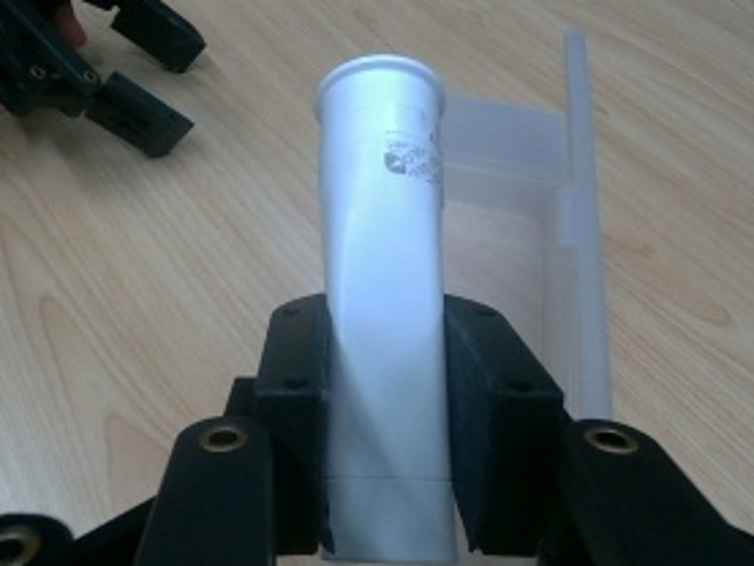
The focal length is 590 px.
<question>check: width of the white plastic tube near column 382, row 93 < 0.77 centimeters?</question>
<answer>No.</answer>
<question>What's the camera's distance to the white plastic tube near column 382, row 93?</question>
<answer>About 12.4 centimeters.</answer>
